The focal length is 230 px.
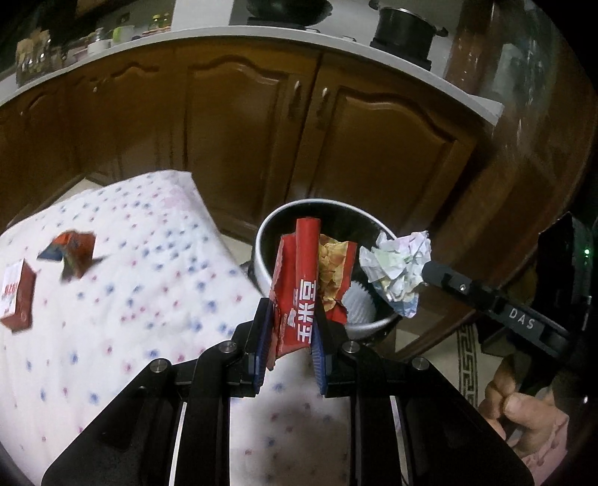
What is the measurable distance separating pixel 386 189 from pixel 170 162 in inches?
29.86

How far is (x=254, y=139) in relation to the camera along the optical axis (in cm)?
61.6

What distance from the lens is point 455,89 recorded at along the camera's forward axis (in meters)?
0.326

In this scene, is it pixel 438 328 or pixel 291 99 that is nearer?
pixel 438 328

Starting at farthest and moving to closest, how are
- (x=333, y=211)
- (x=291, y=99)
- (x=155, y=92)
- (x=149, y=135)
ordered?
(x=149, y=135) → (x=155, y=92) → (x=291, y=99) → (x=333, y=211)

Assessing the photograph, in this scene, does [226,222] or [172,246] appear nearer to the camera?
[172,246]

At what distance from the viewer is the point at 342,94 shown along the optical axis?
46.8 centimetres

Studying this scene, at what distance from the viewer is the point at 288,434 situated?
0.143 meters

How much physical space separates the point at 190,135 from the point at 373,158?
580 millimetres

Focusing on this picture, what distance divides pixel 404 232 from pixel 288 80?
0.561 m

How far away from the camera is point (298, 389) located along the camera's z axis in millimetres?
173

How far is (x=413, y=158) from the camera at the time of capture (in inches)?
20.21

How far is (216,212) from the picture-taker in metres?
0.860

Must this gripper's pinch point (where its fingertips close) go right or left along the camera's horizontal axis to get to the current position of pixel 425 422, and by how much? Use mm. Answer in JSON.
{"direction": "right", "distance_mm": 38}

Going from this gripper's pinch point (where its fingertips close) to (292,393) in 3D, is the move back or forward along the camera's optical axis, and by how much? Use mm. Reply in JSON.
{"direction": "forward", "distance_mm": 39}

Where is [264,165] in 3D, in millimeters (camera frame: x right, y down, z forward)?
(-73, -242, 666)

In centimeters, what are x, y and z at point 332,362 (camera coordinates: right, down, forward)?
(1.5, 4.0, 7.1)

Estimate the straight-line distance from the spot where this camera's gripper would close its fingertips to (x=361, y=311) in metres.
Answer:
0.185

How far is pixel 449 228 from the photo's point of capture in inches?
24.10

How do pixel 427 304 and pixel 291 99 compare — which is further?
pixel 427 304

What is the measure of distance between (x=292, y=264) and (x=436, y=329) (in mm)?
544

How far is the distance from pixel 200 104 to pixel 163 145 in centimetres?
24.4

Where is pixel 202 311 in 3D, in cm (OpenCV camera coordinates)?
(-8.4, 6.3, 20.7)

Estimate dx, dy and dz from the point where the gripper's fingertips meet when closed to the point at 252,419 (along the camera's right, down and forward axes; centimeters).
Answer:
(-2.9, 10.7, 1.8)

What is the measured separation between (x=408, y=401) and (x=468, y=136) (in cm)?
64.8

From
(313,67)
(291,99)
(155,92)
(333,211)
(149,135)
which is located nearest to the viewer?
(333,211)

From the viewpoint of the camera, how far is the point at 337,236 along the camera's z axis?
371 mm
